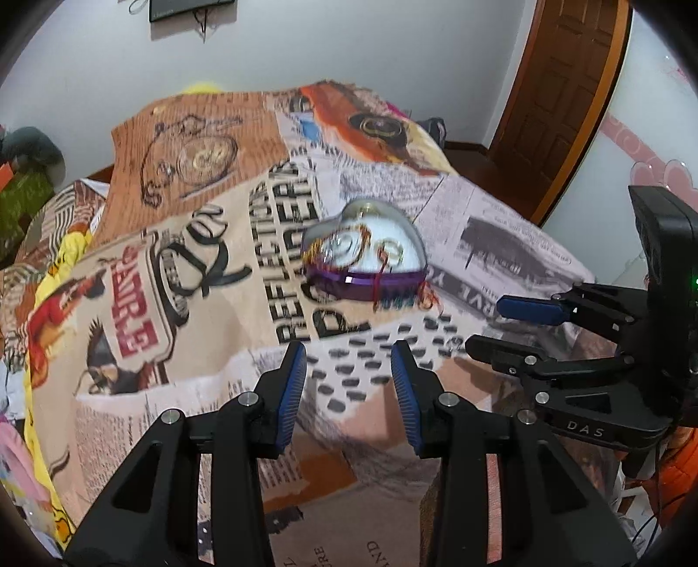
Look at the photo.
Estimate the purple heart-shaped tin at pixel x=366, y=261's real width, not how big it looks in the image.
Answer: roughly 0.094 m
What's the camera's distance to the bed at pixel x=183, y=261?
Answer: roughly 0.232 m
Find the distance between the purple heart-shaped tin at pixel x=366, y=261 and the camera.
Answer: roughly 0.200 m
